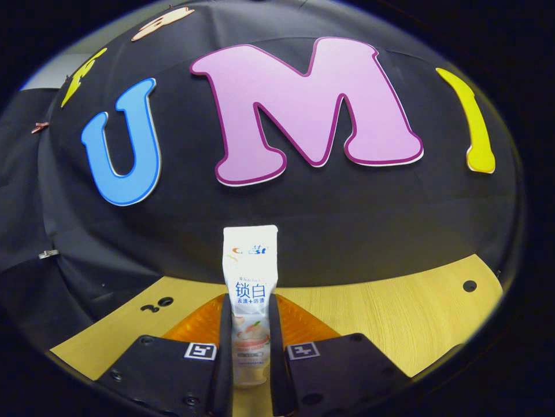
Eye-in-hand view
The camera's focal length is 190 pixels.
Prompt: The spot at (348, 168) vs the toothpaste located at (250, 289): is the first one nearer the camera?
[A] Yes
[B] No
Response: B

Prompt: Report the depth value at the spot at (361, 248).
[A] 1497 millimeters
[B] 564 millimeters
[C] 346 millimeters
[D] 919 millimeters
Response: C

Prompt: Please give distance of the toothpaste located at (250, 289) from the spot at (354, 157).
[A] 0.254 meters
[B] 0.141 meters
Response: A

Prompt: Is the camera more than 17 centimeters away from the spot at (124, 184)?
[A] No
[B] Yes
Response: B

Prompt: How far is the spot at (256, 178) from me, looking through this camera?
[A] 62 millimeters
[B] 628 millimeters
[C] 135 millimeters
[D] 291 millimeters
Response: D

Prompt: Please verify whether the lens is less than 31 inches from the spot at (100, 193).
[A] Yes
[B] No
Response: A

